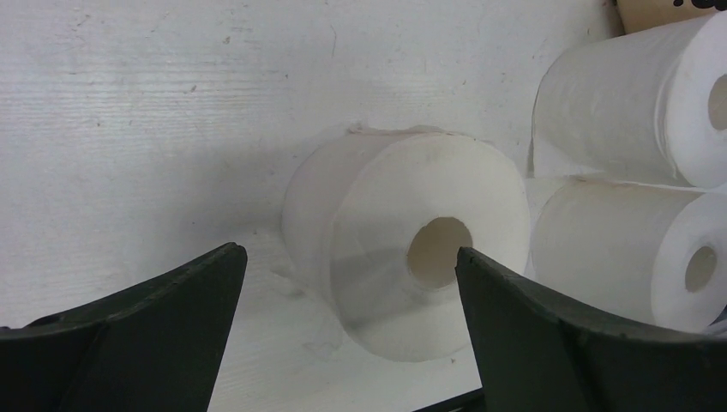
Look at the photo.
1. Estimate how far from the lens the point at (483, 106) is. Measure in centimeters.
I'd say 28.7 cm.
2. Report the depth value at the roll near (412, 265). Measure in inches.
6.7 in from the camera.
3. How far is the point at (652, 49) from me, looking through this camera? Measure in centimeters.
Roughly 23.3 cm from the viewpoint.
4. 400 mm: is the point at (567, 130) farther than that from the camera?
nope
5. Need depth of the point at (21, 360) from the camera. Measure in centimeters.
It's roughly 5.3 cm from the lens.
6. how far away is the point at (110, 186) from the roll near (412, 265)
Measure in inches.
It comes to 6.7 in.
